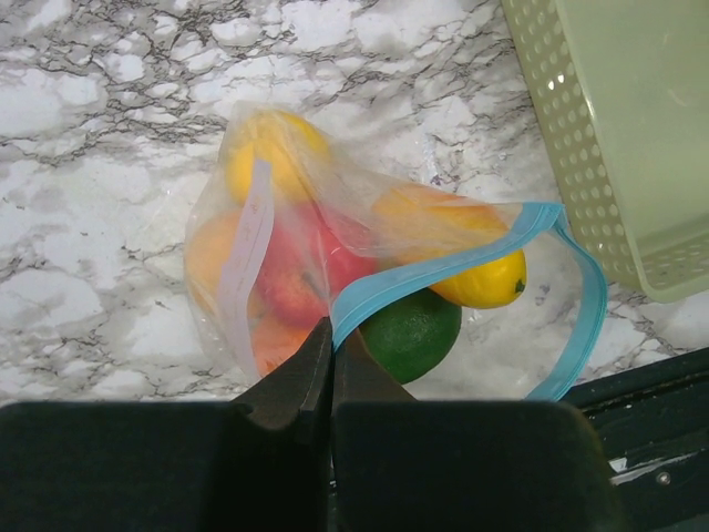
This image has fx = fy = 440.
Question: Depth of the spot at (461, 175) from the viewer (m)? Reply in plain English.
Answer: The camera sees the spot at (461, 175) at a depth of 0.371 metres.

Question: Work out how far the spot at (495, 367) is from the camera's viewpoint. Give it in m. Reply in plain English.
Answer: Looking through the camera, the spot at (495, 367) is about 0.384 metres away.

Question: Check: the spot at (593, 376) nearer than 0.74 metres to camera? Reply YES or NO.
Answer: YES

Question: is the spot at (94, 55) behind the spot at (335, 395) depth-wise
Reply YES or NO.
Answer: YES

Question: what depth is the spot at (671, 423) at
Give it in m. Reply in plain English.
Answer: The camera's distance to the spot at (671, 423) comes out to 0.398 metres.

